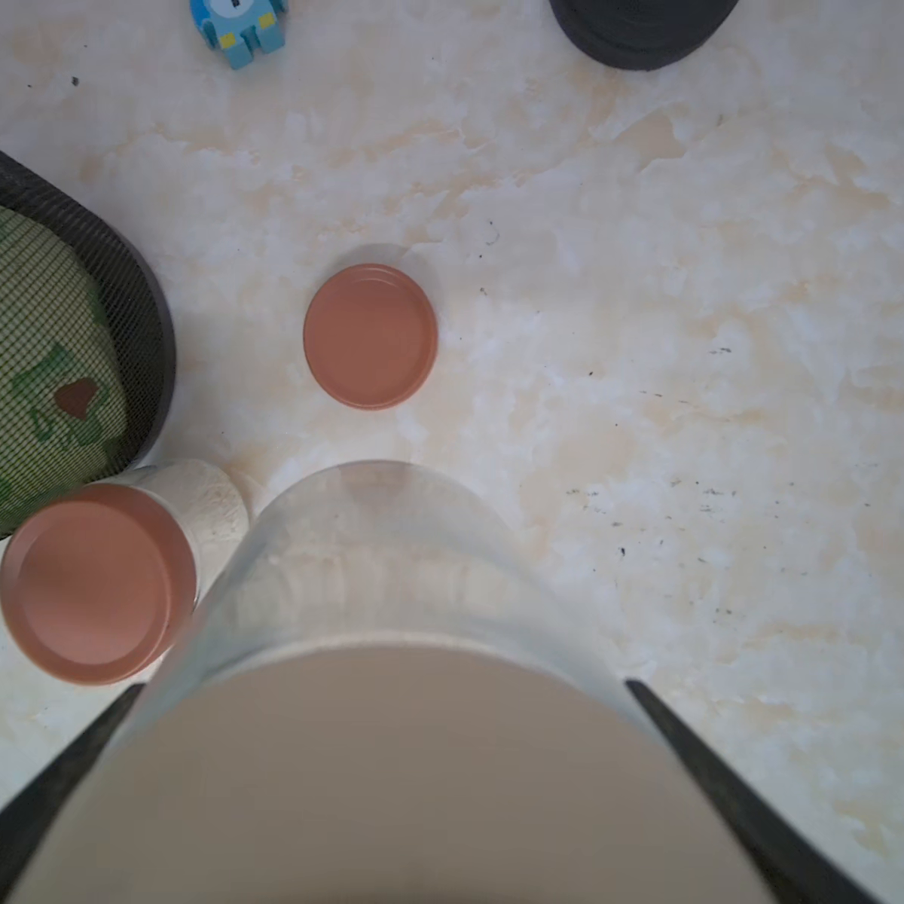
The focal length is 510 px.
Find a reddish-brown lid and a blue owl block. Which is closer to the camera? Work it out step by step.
Reddish-brown lid: at (95, 575), depth ≈ 22.2 cm
Blue owl block: at (251, 32), depth ≈ 29.5 cm
Depths: 22.2 < 29.5
Closer to the camera: reddish-brown lid
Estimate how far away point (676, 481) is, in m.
0.317
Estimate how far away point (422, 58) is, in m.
0.303
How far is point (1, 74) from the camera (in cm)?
31.7
